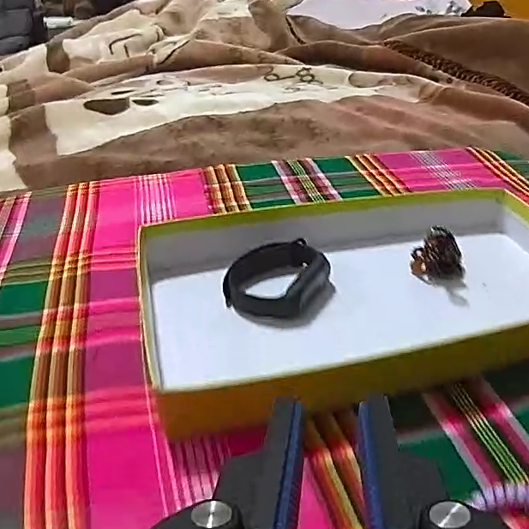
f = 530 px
In the camera's frame, what displacement brings the black smartwatch at (273, 258) to where the shallow yellow-rimmed white tray at (387, 332) is? Give left/right, up/down and forward/back.
(a) right by 69 millimeters / down by 43 millimeters / back by 34 millimeters
(b) left by 69 millimeters / down by 43 millimeters / back by 34 millimeters
(c) left by 69 millimeters / up by 43 millimeters / back by 34 millimeters
(d) right by 69 millimeters / up by 43 millimeters / back by 34 millimeters
a
To bring the plaid cloth at (6, 428) over to the black smartwatch, does the robot need to move it down or up in the image?
(a) down
(b) up
b
Quick one: is the plaid cloth at (6, 428) closer to the lens than the black smartwatch, or farther?
(a) farther
(b) closer
b
To reach the plaid cloth at (6, 428), which way would the black smartwatch need to slide across the image, right or left?
(a) left
(b) right
a
